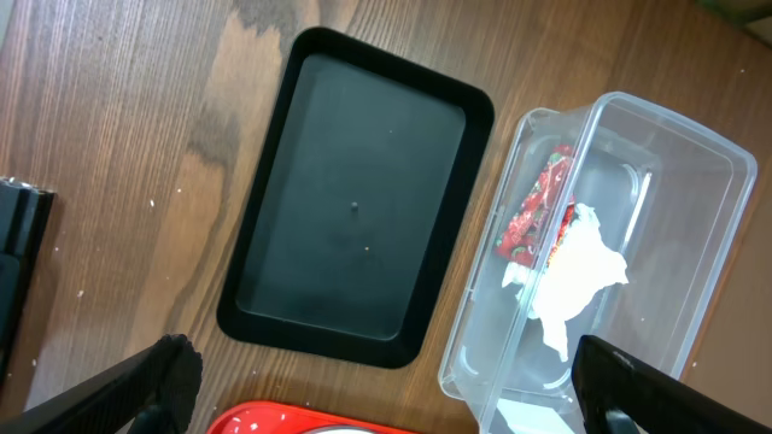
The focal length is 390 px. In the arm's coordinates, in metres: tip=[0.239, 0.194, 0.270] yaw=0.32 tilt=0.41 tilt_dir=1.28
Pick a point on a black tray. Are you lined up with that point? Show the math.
Black tray: pixel (379, 130)
Spot straight below the gripper: (312, 217)
Error right in the image ≈ 0.064 m
Error up in the image ≈ 0.082 m
Image right, in the arm's axes = (cos(yaw), sin(yaw)) = (cos(0.32), sin(0.32)) = (0.949, 0.315)
Image up, in the arm's axes = (-sin(yaw), cos(yaw)) = (-0.315, 0.949)
Move = error right × image right + error up × image up = 0.064 × (0.949, 0.315) + 0.082 × (-0.315, 0.949) = (0.035, 0.098) m
Target = tip + move = (0.239, 0.194) + (0.035, 0.098) = (0.274, 0.292) m
Length of the move = √(0.035² + 0.098²) = 0.104 m
Lined up (within 0.02 m)? 0.104 ≥ 0.02, so no
